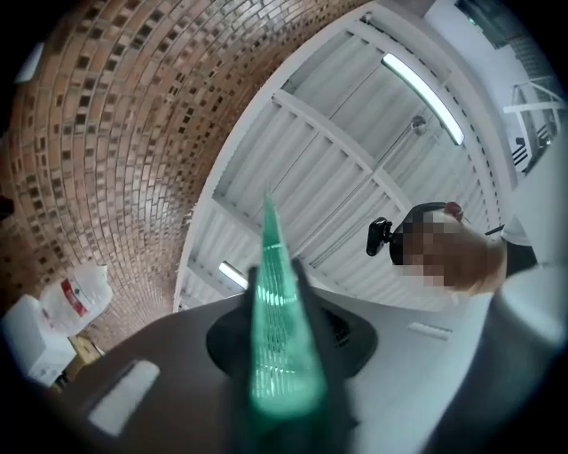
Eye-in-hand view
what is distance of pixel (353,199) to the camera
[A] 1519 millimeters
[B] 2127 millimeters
[A] 1519 millimeters
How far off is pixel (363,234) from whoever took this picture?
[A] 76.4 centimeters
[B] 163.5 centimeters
[B] 163.5 centimeters
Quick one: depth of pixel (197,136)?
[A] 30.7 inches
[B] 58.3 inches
[A] 30.7 inches
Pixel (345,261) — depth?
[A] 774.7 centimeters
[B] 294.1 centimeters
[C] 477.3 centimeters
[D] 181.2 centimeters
[D] 181.2 centimeters
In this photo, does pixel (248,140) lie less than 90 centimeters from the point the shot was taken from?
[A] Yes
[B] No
[B] No
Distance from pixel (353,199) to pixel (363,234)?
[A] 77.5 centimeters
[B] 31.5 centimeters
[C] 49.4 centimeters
[C] 49.4 centimeters
